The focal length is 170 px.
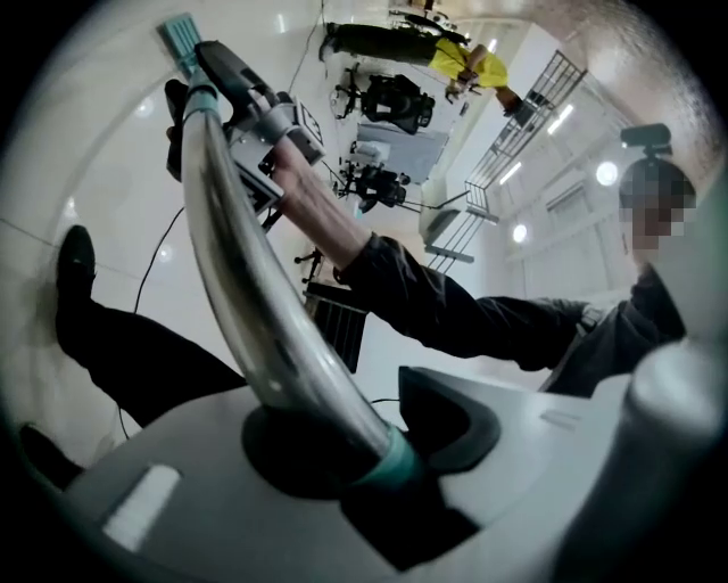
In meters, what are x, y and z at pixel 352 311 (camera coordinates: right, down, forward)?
(-0.213, 0.336, 2.776)

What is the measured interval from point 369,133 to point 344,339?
3.697 m

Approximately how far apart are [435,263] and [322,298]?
2.691 meters

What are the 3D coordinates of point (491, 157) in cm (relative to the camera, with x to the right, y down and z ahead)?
(325.8, -342.8, 313.9)

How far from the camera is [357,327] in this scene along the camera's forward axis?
2.945 meters

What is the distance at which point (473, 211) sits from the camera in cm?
380.5

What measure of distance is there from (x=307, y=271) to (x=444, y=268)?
10.086 feet

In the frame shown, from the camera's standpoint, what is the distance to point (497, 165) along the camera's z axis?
3318 mm

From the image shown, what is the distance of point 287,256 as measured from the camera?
1.377 m

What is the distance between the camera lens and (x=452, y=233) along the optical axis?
3.902 meters

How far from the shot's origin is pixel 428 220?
13.524ft

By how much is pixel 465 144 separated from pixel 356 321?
4501 mm

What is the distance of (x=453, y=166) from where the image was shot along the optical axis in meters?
3.511

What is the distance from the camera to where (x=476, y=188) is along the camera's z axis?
4027 millimetres
